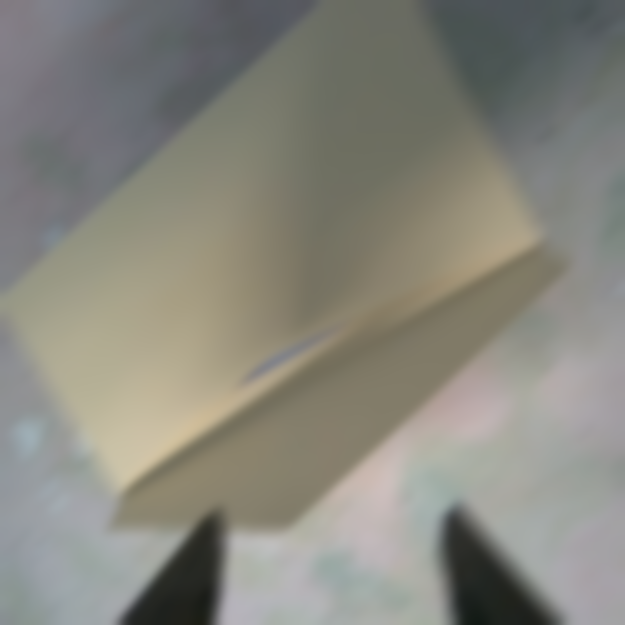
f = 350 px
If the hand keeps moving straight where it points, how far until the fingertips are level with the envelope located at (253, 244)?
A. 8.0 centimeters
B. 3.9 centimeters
A
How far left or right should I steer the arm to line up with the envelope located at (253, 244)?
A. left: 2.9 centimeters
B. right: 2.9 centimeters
A
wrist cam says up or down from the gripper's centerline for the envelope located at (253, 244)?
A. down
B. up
B
